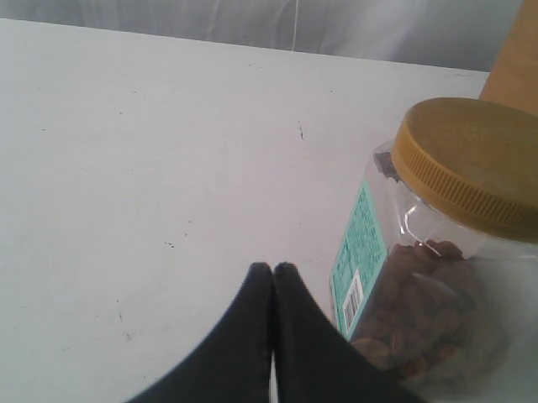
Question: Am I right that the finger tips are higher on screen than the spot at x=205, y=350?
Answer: Yes

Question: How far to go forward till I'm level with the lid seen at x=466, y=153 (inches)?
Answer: 3 in

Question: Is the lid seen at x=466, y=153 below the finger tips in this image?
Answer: No

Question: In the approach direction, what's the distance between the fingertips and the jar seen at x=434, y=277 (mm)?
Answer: 60 mm

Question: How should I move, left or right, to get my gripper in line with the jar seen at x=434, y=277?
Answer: Right

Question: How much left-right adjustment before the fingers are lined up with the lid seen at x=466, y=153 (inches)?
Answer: Right: 3 in

